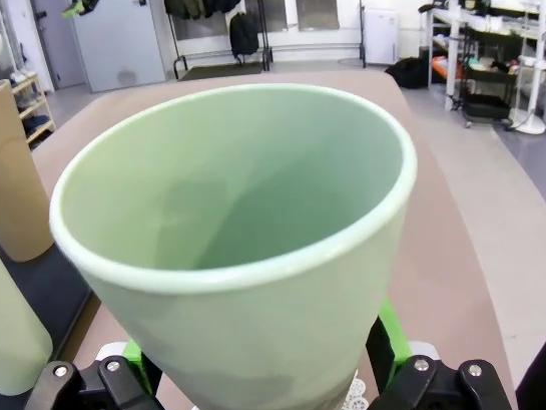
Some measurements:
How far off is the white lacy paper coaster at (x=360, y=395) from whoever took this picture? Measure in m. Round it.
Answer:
0.2 metres
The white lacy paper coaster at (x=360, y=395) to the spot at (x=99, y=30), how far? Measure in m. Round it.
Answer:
4.3 metres
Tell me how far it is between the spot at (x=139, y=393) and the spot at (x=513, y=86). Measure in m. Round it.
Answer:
2.8 metres
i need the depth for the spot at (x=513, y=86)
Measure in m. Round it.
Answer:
2.1 metres
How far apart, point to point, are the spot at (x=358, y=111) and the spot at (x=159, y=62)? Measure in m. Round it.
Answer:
4.0 metres
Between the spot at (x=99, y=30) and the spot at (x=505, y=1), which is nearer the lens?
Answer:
the spot at (x=505, y=1)
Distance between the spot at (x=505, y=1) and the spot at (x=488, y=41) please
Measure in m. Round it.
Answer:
0.3 metres
